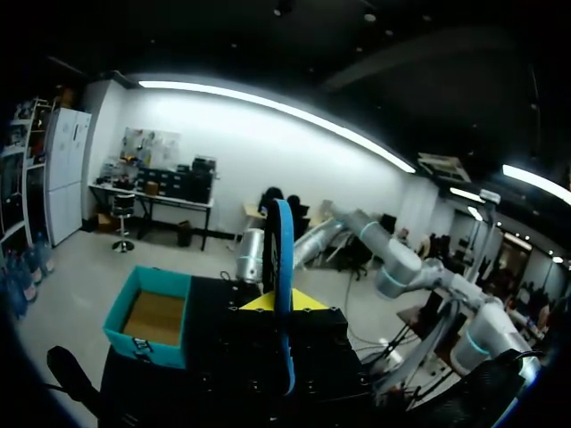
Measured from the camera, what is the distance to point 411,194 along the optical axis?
14.115 ft

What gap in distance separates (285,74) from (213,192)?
2.360 meters

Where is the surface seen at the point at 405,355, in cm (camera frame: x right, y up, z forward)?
(137.1, -157.1, 140.6)

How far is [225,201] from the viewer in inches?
125.66

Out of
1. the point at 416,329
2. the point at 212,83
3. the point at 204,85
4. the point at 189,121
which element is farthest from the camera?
the point at 189,121

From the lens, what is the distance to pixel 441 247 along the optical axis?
175.07 inches

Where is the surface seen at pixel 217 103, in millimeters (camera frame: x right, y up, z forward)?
(-1180, 1968, 2635)

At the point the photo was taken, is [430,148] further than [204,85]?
Yes

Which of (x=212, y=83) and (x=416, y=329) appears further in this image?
(x=212, y=83)

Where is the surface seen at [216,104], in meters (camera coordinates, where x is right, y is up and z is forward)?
(-1.195, 1.953, 2.637)

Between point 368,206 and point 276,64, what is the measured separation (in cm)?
356.5

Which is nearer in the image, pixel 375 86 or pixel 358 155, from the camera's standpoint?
pixel 375 86

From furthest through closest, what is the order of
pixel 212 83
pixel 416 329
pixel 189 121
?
pixel 189 121 → pixel 212 83 → pixel 416 329

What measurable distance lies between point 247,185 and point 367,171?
2.641m

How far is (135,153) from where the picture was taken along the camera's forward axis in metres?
2.353

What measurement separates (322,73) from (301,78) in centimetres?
46.5

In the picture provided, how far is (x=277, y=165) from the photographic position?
328.4 cm

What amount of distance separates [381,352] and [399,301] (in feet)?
6.720

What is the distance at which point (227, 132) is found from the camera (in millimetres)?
2848

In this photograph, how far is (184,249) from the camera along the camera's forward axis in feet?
8.437

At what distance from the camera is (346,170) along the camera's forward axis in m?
3.736

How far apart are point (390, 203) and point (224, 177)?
3.987m

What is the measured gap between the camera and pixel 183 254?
2.423m
